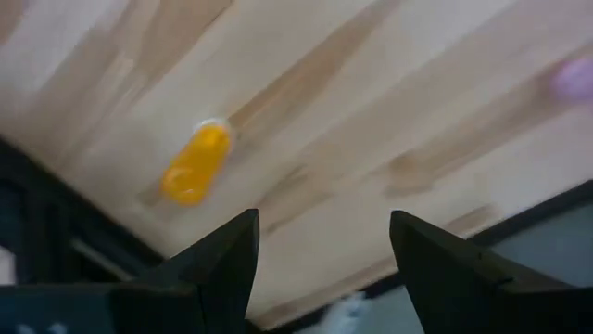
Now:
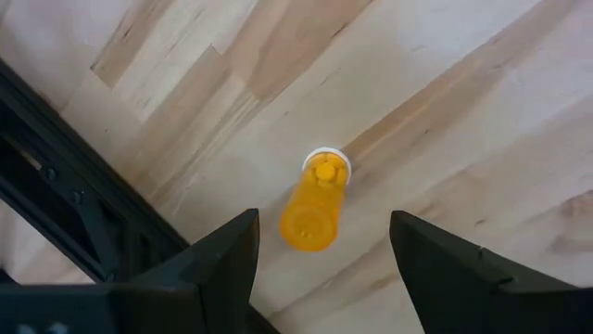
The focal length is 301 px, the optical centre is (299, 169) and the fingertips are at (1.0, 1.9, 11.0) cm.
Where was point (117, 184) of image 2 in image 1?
[14, 153]
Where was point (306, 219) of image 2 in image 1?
[192, 179]
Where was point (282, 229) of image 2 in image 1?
[164, 186]
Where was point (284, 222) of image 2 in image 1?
[169, 181]
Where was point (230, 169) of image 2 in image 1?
[130, 137]
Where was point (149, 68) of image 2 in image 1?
[32, 44]
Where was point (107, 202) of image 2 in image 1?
[6, 177]
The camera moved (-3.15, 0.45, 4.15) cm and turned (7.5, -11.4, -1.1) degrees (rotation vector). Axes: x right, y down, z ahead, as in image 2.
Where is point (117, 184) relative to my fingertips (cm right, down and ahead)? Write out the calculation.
Match in image 1: (14, 153)
Lens distortion: small
With the camera's turn undone = (14, 153) rotated by (-7.5, 11.4, 1.1) degrees = (110, 188)
Disparity in x = 110 - 117 = -7 px, too small to triangulate
Estimated depth ≈ 20.4 cm
Right of the camera = (x - centre x) · depth / focal length = (117 - 299) · 20.4 / 301 = -12.3 cm
Down from the camera = (y - centre y) · depth / focal length = (184 - 169) · 20.4 / 301 = 1.0 cm
Offset = (right, down, depth) - fingertips = (-12.3, 1.0, 20.4) - (1.0, 1.9, 11.0) = (-13.3, -0.9, 9.4) cm
Between the fingers? no
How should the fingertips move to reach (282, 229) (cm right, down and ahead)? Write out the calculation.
Match in image 1: (164, 186)
Lens distortion: small
With the camera's turn undone = (164, 186) rotated by (-7.5, 11.4, 1.1) degrees = (229, 222)
Disparity in x = 229 - 282 = -53 px
Pixels from centre = 229 - 299 = -70 px
Depth = (focal length · move right - pixels from centre · move ahead) / disparity = (301 · (-3.15) - (-70) · 4.15) / (-53) = (-948.15 - (-290.5)) / (-53) = -657.65 / (-53) = 12.4 cm
Right of the camera = (x - centre x) · depth / focal length = (282 - 299) · 12.4 / 301 = -0.7 cm
Down from the camera = (y - centre y) · depth / focal length = (229 - 169) · 12.4 / 301 = 2.5 cm
Offset = (right, down, depth) - fingertips = (-0.7, 2.5, 12.4) - (1.0, 1.9, 11.0) = (-1.7, 0.6, 1.4) cm
Between the fingers? maybe
